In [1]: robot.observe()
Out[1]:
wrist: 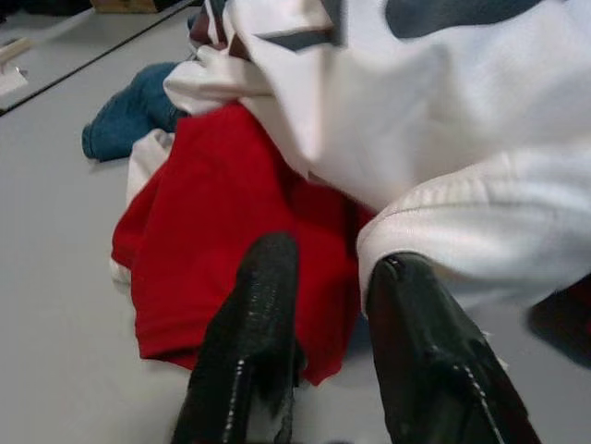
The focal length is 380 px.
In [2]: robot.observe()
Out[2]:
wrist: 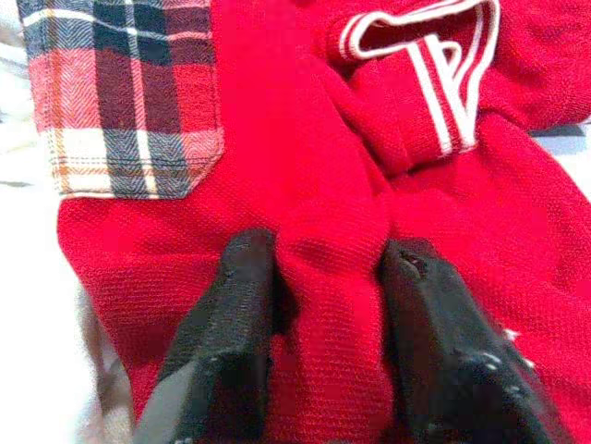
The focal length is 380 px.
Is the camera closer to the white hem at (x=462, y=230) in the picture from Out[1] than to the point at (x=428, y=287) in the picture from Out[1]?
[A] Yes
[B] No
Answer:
[B] No
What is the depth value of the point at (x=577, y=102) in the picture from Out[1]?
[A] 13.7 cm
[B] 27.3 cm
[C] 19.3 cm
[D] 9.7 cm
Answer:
[D] 9.7 cm
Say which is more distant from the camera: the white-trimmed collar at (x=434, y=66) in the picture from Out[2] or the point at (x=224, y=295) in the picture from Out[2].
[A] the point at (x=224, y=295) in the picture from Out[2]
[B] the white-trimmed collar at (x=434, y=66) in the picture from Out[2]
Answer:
[B] the white-trimmed collar at (x=434, y=66) in the picture from Out[2]
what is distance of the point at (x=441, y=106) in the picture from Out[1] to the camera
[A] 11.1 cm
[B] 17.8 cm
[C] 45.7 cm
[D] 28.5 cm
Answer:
[A] 11.1 cm
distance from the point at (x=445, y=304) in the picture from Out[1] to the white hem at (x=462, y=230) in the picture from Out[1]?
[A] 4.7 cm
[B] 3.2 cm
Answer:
[B] 3.2 cm
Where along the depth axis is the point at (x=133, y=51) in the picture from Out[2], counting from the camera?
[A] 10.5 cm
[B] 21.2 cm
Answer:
[A] 10.5 cm
